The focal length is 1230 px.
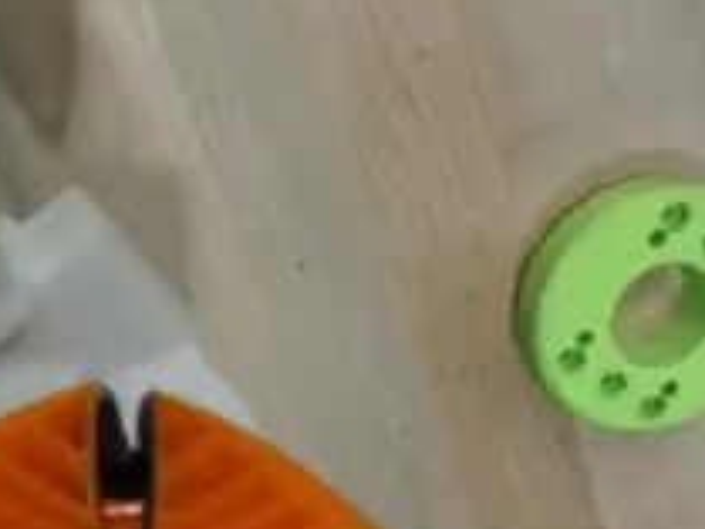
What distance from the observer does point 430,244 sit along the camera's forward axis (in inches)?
17.01

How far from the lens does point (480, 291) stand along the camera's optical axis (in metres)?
0.443

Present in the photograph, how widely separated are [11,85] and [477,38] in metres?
0.149

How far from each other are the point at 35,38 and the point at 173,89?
0.151 ft

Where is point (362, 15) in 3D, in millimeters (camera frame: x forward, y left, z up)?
(402, -2, 78)

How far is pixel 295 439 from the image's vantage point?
439mm

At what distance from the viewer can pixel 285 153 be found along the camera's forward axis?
0.407 metres

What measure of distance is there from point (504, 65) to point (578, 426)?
0.137 m

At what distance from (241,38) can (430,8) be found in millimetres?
61

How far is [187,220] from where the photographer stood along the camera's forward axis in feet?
1.322

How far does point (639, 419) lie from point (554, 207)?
0.080 meters

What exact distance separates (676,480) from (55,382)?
333 millimetres

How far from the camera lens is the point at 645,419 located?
455 mm

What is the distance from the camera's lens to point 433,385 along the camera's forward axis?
449 mm

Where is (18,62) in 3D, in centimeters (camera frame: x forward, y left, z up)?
(37.1, 10.2, 6.3)

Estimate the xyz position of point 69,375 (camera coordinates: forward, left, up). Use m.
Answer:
(0.214, 0.050, -0.020)

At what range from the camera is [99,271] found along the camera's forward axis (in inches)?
8.31

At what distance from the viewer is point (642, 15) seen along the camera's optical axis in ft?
1.416
